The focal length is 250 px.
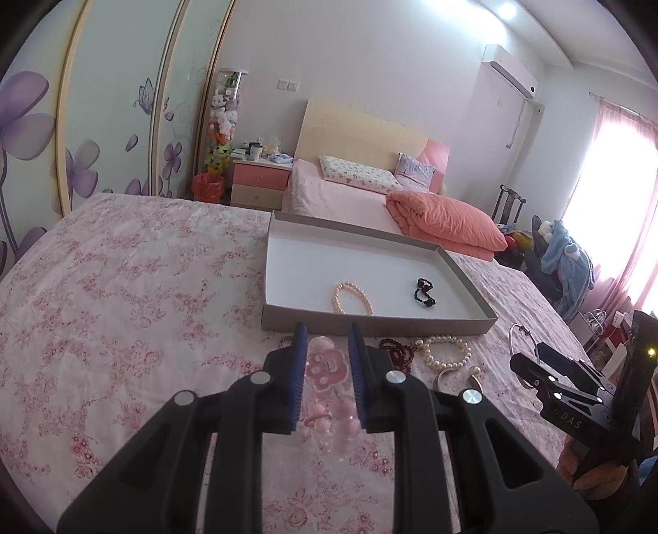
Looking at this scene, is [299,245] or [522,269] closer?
[299,245]

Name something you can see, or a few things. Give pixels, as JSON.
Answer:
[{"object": "pink flower-charm bracelet", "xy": [325, 367]}]

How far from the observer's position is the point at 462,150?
88.57 inches

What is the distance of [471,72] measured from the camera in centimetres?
170.8

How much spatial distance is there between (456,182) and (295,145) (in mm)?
1795

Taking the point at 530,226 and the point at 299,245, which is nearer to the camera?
the point at 299,245

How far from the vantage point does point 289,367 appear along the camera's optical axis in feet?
0.268

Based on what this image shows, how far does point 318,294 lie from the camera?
0.304m

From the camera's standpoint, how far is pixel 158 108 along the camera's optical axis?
3.116ft

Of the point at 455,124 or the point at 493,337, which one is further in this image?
the point at 455,124

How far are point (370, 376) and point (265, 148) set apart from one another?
84.15 inches

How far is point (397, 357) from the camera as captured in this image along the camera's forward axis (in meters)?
0.250

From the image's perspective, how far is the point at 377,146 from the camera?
2.075 m

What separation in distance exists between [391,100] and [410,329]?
2333 mm

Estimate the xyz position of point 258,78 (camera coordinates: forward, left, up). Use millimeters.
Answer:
(1619, 578, 1586)

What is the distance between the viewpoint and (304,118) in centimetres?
184.9

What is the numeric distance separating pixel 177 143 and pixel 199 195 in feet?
1.497

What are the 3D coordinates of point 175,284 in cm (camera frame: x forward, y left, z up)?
(24.7, 17.1, -1.9)
